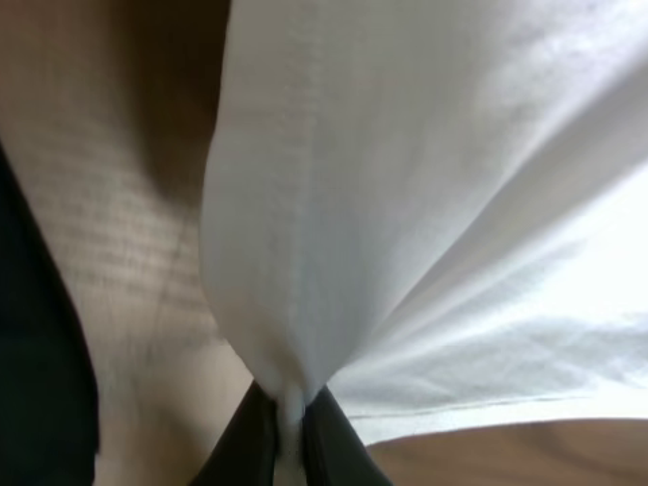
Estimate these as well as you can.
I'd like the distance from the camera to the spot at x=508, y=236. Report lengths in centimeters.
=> roughly 17.4 centimeters
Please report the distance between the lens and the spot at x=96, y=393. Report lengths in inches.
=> roughly 6.3 inches
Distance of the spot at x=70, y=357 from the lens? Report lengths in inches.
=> roughly 5.7 inches
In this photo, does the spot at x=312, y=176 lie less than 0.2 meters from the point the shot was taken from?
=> yes
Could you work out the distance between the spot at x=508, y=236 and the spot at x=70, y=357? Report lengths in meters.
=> roughly 0.167 meters
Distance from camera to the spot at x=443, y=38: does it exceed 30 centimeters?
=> no
